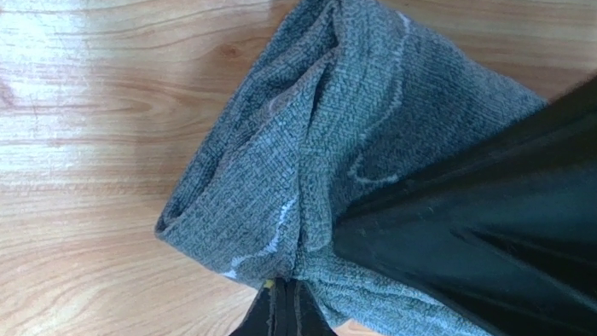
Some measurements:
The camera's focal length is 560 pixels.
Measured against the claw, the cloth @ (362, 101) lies right.
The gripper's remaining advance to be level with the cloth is 0.029 metres.
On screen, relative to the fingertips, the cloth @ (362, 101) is higher.
